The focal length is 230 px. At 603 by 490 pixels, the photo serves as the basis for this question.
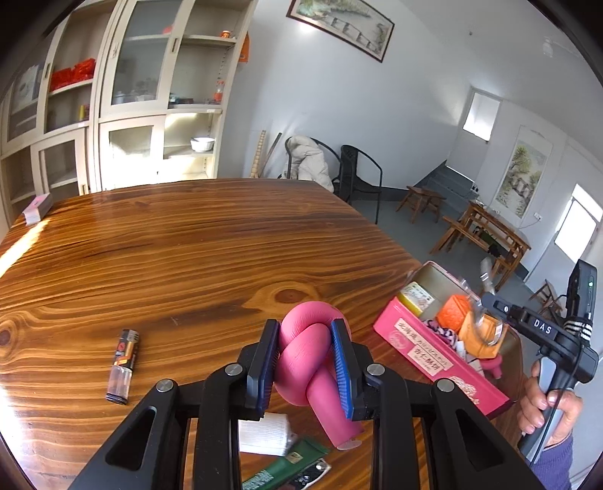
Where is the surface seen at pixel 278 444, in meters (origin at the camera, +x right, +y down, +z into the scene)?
(-0.020, 0.131, 0.132)

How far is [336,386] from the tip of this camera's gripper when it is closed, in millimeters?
46

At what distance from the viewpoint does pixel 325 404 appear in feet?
0.272

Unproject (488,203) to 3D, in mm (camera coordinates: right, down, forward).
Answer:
(3385, -1135, 3177)

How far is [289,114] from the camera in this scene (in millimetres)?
1735

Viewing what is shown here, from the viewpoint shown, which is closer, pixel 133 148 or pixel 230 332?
pixel 230 332

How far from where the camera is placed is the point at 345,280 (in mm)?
367

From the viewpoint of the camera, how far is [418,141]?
288.0 cm

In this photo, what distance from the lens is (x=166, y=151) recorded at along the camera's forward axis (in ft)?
4.077

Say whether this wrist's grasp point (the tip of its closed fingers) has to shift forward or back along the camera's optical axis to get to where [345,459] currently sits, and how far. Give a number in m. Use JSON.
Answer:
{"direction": "forward", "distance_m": 0.024}

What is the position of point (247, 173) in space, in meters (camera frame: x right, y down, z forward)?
(-0.515, -0.818, 1.915)

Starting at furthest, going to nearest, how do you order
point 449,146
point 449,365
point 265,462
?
point 449,146, point 449,365, point 265,462

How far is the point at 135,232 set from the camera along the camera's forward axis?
1.063 feet

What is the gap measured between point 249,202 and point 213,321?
13.15 inches

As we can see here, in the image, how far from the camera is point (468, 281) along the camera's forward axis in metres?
2.071

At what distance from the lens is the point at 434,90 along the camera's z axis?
2.295 metres

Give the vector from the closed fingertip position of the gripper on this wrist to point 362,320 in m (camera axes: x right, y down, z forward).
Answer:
(0.079, 0.041, 0.174)

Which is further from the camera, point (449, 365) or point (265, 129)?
point (265, 129)

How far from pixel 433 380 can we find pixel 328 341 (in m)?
0.235

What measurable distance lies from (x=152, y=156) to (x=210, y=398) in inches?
59.85

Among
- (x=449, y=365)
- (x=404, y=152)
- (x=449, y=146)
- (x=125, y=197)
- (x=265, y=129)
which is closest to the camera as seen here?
(x=449, y=365)

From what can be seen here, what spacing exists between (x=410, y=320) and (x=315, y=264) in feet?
0.596

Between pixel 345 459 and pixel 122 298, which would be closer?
pixel 345 459

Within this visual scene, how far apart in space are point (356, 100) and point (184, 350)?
260.2 centimetres

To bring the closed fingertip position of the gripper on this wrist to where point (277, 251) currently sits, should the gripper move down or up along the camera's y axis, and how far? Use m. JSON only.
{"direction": "up", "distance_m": 0.058}

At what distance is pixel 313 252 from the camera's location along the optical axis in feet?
1.330

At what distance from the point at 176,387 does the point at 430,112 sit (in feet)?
12.995
